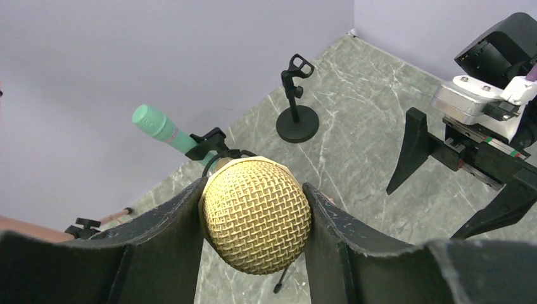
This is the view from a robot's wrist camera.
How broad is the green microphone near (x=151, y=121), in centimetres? Around 3.9 centimetres.
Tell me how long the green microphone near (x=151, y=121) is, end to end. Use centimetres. Around 11.5 centimetres.
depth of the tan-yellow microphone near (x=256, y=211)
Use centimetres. Around 11.0 centimetres.
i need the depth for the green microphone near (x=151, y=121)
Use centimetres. Around 44.0 centimetres.
